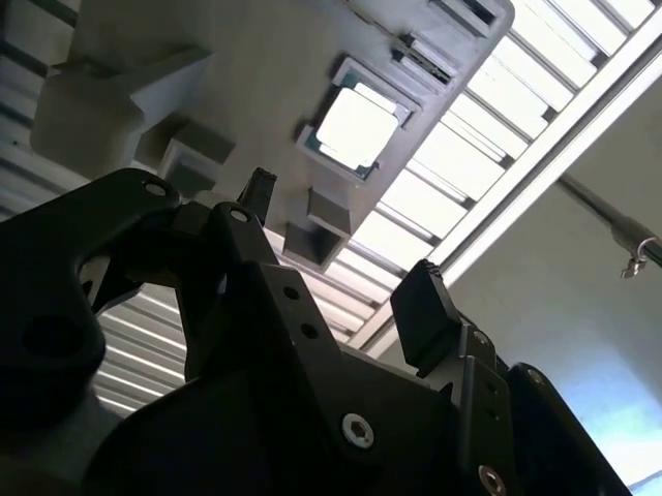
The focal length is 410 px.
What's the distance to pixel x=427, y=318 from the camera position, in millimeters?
It's 131 millimeters away.
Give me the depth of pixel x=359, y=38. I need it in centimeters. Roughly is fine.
Close to 24 centimeters.
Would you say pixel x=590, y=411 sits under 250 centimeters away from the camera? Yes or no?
yes
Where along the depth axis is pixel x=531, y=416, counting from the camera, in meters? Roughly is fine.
Approximately 0.10 meters.
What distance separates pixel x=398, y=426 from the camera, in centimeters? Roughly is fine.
Its depth is about 8 centimeters.
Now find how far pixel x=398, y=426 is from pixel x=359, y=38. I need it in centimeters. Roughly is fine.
They're about 23 centimeters apart.
